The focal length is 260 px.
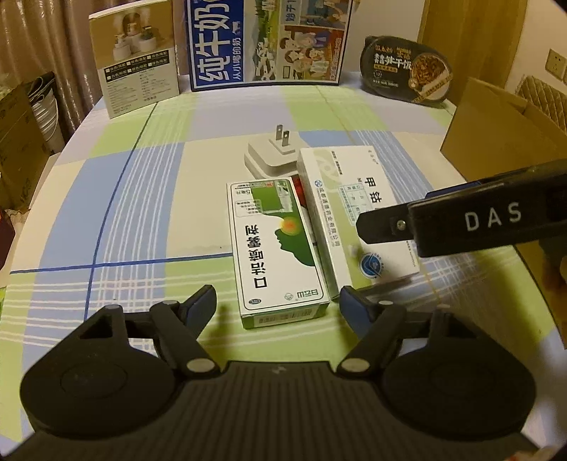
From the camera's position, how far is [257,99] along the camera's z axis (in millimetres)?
387

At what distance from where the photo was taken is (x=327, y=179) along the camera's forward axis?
20.0cm

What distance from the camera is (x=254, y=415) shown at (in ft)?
0.146

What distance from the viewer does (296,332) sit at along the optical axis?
170mm

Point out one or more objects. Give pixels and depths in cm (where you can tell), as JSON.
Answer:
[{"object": "white plug adapter", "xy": [273, 155], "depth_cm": 24.5}, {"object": "open cardboard box", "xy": [504, 134]}, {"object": "green-and-white medicine box", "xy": [279, 248], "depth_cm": 17.8}, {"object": "white box", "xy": [351, 213]}, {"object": "beige product box", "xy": [138, 60], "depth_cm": 30.6}, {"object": "large blue milk carton", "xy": [265, 42], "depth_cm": 36.3}]

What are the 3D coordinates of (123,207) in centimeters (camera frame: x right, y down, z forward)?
(-15.5, -1.8, 23.1)

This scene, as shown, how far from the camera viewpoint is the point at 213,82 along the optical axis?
0.399m

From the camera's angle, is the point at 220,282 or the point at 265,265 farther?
the point at 220,282

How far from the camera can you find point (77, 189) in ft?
0.798

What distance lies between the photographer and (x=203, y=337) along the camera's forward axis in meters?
0.163

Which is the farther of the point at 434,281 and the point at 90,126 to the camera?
the point at 90,126

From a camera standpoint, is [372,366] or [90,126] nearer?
[372,366]

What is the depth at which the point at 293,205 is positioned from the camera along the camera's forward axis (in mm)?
202

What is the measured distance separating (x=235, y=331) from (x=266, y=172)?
0.146m

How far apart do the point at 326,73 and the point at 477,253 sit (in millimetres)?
395

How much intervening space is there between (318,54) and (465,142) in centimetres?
28.9

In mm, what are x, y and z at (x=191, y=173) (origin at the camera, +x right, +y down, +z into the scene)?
(-93, -56, 267)

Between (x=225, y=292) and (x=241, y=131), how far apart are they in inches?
8.57
